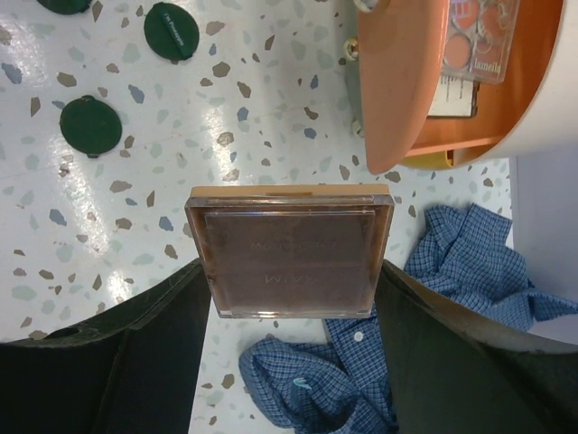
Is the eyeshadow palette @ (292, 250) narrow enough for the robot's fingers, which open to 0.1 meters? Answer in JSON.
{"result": true}
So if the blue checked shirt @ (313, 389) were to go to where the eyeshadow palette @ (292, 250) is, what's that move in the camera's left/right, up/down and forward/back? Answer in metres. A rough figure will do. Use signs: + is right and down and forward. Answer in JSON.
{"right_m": -0.02, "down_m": -0.20, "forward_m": -0.33}
